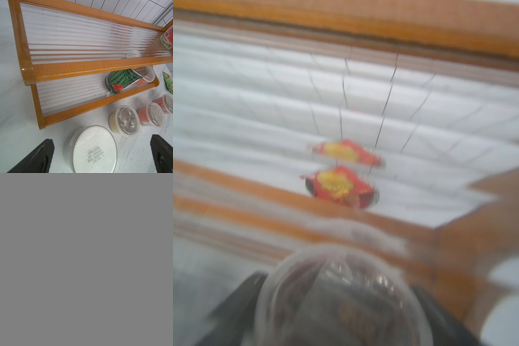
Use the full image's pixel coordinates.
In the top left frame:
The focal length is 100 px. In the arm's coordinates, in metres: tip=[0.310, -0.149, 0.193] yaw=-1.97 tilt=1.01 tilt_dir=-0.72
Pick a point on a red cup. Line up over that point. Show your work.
Red cup: pixel (170, 37)
Spot straight below the gripper: (73, 140)
Gap right in the picture ≈ 0.233 m
Gap up in the picture ≈ 0.248 m
Picture right, in the arm's axes = (cos(yaw), sin(yaw)) = (cos(-1.97), sin(-1.97)) = (-0.389, -0.921)
Picture up, in the arm's axes = (-sin(yaw), cos(yaw)) = (0.921, -0.389)
Move = gap right · picture right + gap up · picture up = 0.233 · (-0.389, -0.921) + 0.248 · (0.921, -0.389) = (0.138, -0.311) m
Target = tip + move = (0.310, -0.149) + (0.138, -0.311) = (0.448, -0.460) m
Distance to move = √(0.138² + (-0.311)²) = 0.340 m
Lined up before the move (within 0.02 m)? 0.340 ≥ 0.02, so no
